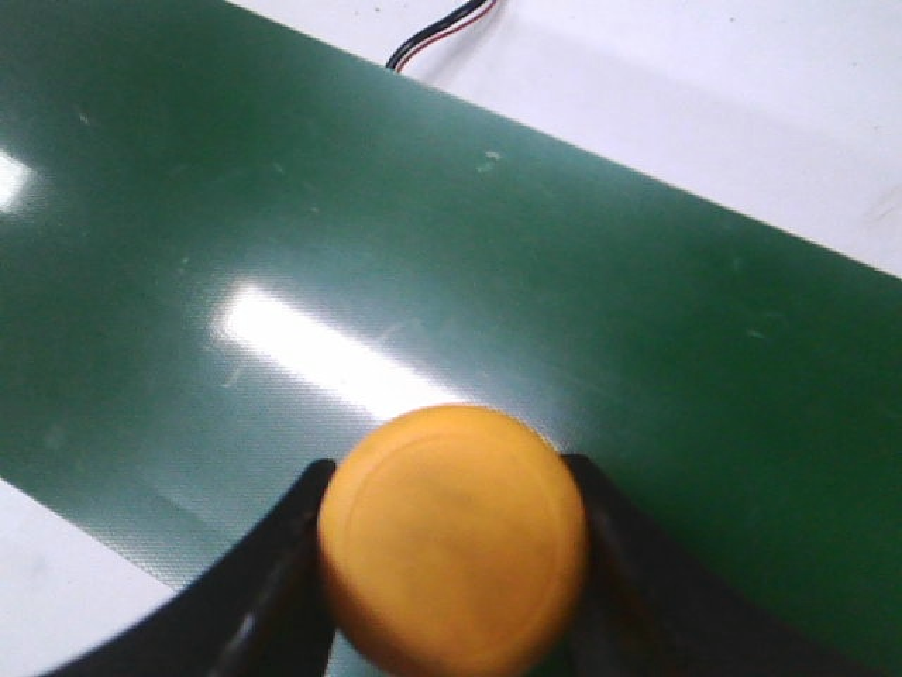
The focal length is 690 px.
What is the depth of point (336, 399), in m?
0.181
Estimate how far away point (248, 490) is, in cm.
17.8
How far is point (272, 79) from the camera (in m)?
0.204
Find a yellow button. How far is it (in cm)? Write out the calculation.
Position in the image: (453, 518)
Edges: (320, 540), (585, 540)
Span in the image = 585 − 320 = 265 px
True span ≈ 3.4 cm
Depth = focal length × true span ÷ span in the image = 690 × 3.4 ÷ 265 = 8.9 cm
